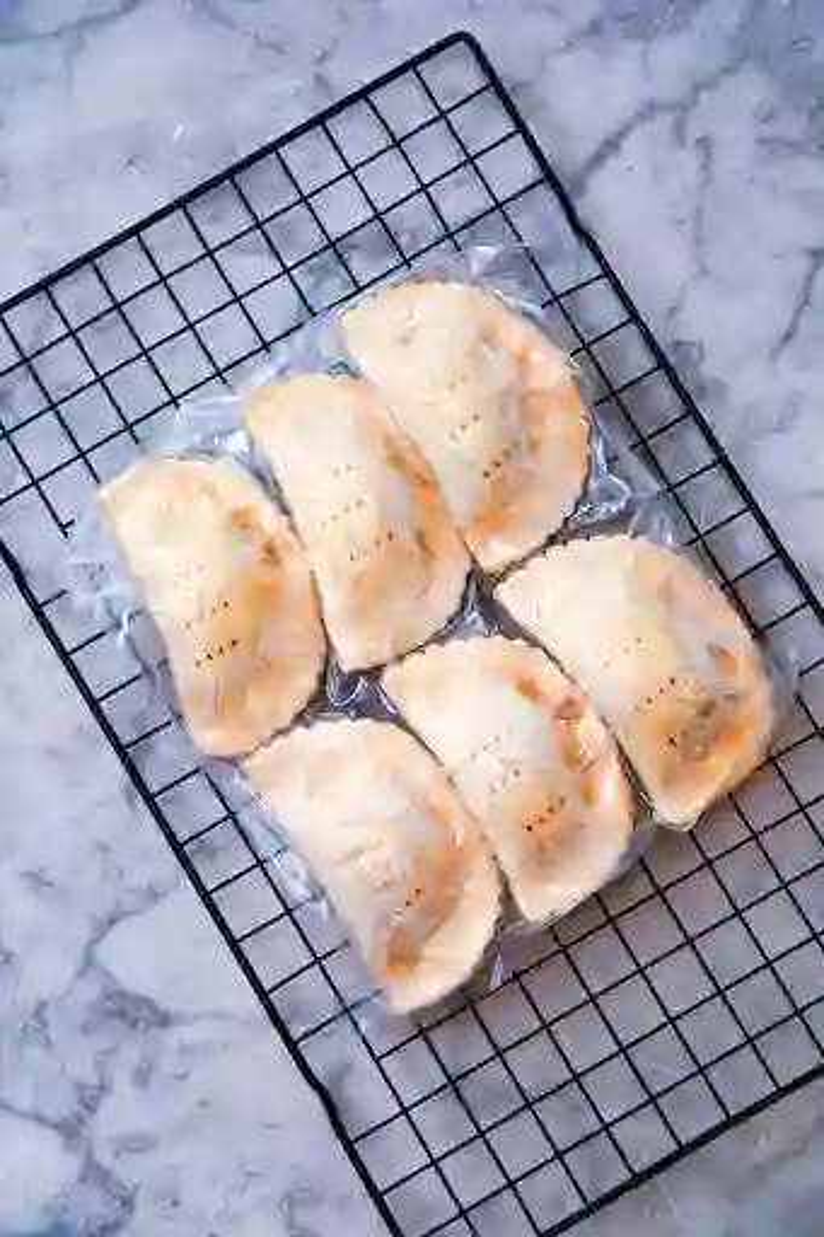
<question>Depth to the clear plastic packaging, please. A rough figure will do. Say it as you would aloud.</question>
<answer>One thousand one hundred seventy-five millimetres</answer>
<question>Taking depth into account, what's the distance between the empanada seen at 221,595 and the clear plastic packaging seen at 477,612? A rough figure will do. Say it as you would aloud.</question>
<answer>One hundred one millimetres</answer>
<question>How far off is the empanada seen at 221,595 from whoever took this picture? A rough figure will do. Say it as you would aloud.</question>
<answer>One thousand one hundred fifty millimetres</answer>
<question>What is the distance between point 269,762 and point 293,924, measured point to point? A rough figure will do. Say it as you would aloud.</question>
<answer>Seventy-two millimetres</answer>
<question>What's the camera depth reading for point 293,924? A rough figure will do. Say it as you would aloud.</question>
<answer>One thousand one hundred eighty-eight millimetres</answer>
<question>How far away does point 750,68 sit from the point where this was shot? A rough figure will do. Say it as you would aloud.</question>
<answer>One thousand two hundred thirty-two millimetres</answer>
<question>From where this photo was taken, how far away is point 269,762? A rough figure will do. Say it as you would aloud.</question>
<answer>One thousand one hundred fifty-nine millimetres</answer>
